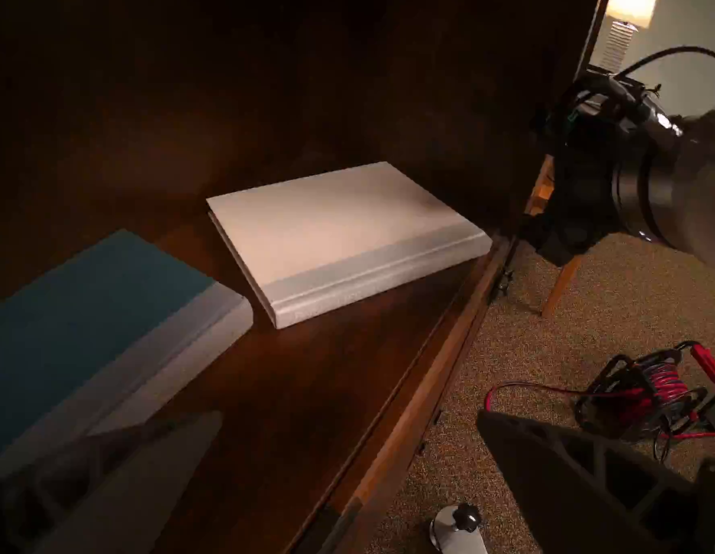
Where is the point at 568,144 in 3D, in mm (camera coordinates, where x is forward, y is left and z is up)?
(251, -138, 88)

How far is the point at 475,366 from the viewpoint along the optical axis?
126.2 cm

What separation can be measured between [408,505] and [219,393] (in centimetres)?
84.1

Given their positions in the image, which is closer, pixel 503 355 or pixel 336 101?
pixel 336 101

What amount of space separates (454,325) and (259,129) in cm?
31.6

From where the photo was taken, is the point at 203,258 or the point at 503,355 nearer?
the point at 203,258

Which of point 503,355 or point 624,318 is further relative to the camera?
point 624,318

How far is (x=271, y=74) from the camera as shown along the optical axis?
1.435 ft

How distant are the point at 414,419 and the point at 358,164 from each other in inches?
14.58

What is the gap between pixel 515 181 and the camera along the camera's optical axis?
43.9 centimetres

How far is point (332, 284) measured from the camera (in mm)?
331

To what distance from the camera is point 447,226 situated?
41.5 centimetres

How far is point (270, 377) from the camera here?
0.277 m

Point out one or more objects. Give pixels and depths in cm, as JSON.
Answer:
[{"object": "blue book", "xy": [56, 344], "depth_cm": 24.2}]

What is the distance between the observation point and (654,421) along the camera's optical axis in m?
0.961

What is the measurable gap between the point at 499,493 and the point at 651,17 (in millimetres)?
2641

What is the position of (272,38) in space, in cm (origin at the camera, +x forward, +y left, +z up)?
(41.4, 9.0, 26.0)

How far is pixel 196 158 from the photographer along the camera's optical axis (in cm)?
39.3
